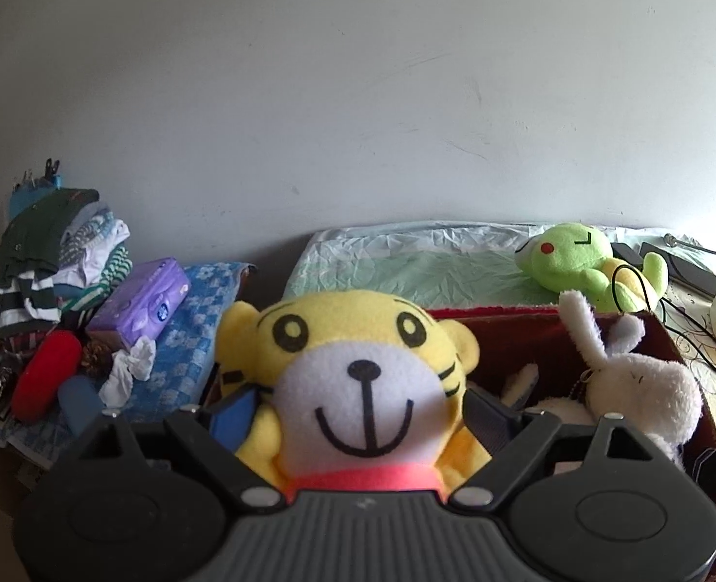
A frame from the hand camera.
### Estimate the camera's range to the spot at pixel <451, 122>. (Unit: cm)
49.5

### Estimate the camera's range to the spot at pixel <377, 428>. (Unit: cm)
12.6

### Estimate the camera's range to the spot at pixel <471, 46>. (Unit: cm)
41.8

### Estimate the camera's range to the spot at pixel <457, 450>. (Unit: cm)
14.7

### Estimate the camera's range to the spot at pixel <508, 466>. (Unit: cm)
6.7

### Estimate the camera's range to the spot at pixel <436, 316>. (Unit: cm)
22.4

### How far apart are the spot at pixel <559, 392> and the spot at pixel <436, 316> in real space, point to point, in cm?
10.6

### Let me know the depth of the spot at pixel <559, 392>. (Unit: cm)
21.7

